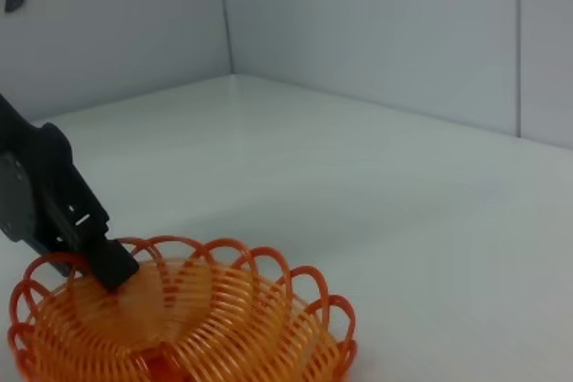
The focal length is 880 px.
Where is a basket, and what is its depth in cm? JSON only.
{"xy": [200, 374], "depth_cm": 36.0}
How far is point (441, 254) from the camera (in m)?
0.456
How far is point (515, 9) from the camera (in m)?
0.583
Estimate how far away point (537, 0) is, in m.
0.566
